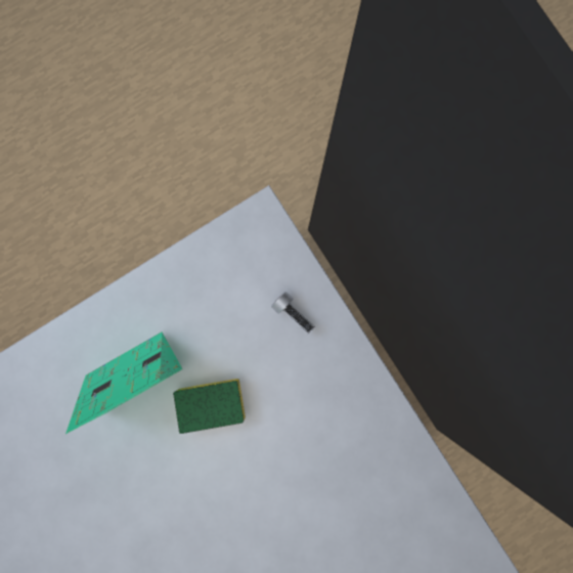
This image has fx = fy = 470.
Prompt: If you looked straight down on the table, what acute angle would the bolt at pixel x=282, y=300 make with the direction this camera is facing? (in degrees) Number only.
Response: 47

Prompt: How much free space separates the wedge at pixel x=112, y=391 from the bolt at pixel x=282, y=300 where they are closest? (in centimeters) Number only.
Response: 18.8

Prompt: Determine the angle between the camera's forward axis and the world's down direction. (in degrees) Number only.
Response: 4

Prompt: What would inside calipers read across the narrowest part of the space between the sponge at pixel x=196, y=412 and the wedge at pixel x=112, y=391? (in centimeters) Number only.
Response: 2.6

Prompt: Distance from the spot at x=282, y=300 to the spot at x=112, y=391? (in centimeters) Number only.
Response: 30.3

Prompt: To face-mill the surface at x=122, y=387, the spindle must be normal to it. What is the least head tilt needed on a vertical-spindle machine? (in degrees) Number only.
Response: 63

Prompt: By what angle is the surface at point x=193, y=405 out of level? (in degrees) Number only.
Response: 0

